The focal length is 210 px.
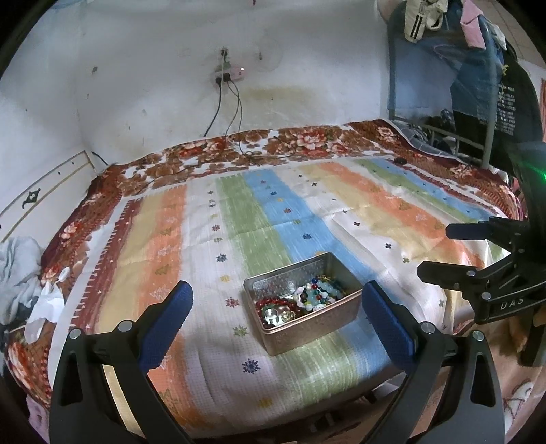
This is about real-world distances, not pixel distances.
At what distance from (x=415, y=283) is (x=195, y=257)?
43.5cm

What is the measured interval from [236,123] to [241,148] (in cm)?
20.8

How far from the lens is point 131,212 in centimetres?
60.2

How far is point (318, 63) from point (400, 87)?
70.2cm

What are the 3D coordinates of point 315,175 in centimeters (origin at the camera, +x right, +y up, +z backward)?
(14.5, 18.6, -76.1)

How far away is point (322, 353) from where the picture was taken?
239 mm

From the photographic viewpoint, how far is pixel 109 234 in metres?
0.50

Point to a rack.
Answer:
(490,114)

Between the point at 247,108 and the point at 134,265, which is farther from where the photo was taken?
the point at 247,108

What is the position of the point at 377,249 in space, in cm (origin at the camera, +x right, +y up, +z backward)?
(20.9, -5.1, -39.8)

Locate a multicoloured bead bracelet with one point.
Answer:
[317, 293]

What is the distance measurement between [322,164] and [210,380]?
86.1cm

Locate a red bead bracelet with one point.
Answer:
(273,301)

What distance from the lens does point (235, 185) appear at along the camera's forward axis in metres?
0.71

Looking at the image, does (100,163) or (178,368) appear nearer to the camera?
(178,368)

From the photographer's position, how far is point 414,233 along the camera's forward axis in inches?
17.01

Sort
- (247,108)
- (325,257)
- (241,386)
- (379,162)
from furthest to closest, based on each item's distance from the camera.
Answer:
(247,108)
(379,162)
(325,257)
(241,386)

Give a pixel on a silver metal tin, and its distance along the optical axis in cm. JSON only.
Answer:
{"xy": [307, 321], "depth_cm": 22.3}

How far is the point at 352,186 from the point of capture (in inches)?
26.19

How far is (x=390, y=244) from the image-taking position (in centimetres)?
40.7

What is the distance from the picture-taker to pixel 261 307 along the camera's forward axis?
298 millimetres
